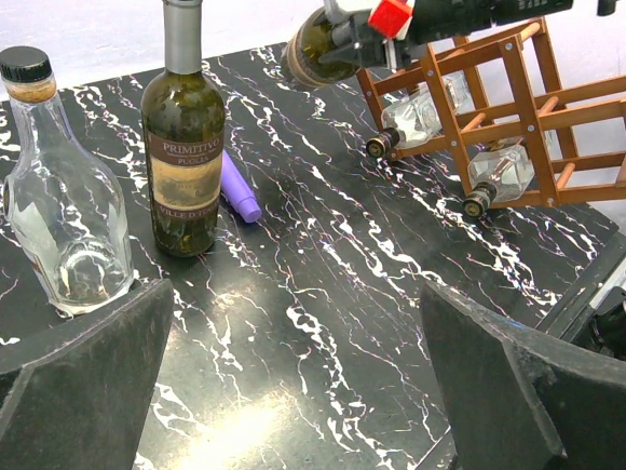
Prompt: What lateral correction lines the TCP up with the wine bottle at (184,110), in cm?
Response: left by 9.7 cm

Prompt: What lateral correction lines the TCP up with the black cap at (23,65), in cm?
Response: left by 16.9 cm

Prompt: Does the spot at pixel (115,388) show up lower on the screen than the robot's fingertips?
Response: yes

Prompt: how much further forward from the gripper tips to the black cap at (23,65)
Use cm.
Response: about 16.3 cm

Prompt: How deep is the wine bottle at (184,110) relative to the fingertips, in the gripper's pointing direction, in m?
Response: about 0.226 m

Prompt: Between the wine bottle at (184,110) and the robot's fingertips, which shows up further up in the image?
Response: the wine bottle at (184,110)

